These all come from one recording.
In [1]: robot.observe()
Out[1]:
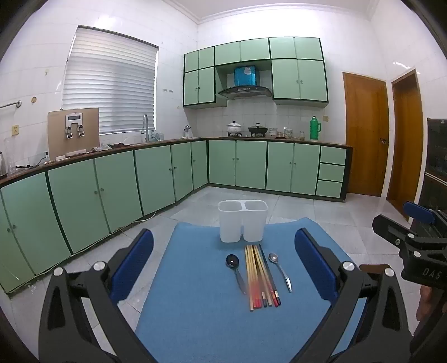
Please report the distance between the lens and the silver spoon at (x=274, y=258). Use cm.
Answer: 44.1 centimeters
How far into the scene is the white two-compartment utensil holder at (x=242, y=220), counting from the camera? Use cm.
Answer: 50.5 centimeters
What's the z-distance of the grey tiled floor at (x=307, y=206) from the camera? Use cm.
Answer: 195.6 centimeters
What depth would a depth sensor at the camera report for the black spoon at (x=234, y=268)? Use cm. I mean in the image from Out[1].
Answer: 41.7 centimeters
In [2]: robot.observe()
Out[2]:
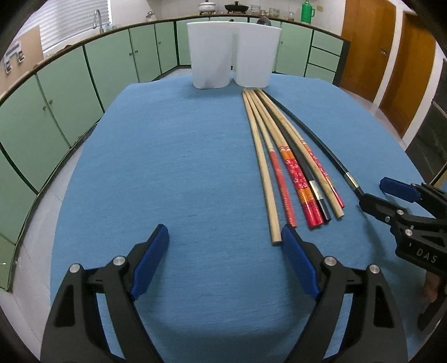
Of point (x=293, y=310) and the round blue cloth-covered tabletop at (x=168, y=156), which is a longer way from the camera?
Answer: The round blue cloth-covered tabletop at (x=168, y=156)
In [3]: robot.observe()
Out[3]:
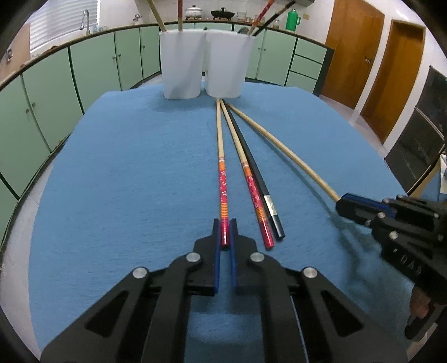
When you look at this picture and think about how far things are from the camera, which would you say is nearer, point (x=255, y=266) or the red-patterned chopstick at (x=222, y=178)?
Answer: Point (x=255, y=266)
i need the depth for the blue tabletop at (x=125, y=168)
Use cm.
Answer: 16.0 centimeters
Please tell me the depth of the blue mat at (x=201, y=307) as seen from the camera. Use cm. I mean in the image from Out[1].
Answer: 29.5 centimeters
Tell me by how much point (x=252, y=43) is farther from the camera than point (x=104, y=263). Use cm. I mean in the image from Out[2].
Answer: 9.8 centimeters
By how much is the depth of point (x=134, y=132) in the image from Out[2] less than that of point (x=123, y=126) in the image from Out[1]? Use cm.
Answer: 155.8 centimeters
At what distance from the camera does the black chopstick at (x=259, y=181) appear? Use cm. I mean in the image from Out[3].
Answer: 16.0 centimeters
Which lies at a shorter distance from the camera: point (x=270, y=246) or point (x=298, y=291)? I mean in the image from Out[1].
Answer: Point (x=298, y=291)
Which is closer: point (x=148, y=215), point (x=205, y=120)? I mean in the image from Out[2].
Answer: Point (x=148, y=215)
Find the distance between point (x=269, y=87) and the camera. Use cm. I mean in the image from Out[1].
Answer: 248.8 centimeters
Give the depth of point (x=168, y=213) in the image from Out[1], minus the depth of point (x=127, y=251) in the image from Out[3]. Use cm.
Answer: 173.3 centimeters
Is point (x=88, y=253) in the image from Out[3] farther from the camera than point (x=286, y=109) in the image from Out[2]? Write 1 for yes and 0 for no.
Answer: 0
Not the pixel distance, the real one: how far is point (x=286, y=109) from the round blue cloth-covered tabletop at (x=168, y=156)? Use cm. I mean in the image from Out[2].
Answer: 17.7 centimeters
